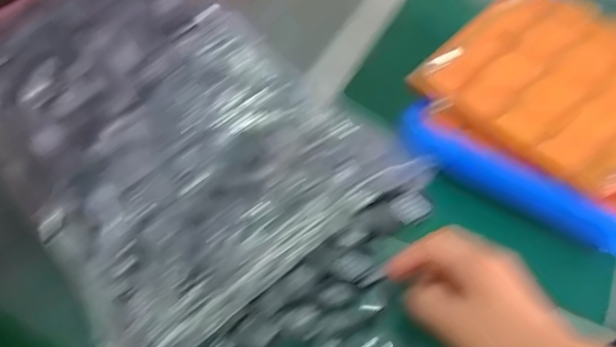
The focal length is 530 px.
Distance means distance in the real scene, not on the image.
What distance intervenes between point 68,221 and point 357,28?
501 millimetres

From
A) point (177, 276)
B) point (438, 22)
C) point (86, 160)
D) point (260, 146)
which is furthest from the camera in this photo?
point (438, 22)

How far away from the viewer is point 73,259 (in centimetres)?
40.2

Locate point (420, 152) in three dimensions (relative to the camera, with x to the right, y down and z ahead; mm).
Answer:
(97, -16, 510)

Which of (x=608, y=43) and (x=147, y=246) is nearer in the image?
(x=147, y=246)

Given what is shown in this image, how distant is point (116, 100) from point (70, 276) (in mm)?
173

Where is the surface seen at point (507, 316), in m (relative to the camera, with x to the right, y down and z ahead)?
(0.131, 0.098, 0.377)

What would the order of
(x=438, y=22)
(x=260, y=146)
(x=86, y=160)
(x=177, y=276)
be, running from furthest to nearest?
(x=438, y=22) > (x=260, y=146) > (x=86, y=160) > (x=177, y=276)

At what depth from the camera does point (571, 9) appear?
1.727ft

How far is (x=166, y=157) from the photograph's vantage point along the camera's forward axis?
46.3cm

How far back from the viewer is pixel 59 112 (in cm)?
46.4

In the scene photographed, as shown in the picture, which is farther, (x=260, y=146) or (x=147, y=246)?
(x=260, y=146)

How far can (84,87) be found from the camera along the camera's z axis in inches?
19.09

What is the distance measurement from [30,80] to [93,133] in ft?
0.276

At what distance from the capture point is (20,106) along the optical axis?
46.1 centimetres

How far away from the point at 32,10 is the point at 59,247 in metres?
0.257

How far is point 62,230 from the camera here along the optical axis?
411 millimetres

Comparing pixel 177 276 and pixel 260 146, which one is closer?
pixel 177 276

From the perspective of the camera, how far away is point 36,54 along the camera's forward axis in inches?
19.13

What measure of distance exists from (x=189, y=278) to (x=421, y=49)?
1.531 ft

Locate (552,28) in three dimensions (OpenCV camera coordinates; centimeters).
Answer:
(20.2, -12.0, 51.4)

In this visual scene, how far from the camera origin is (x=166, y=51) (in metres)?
0.528

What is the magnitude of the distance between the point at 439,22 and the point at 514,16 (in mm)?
218
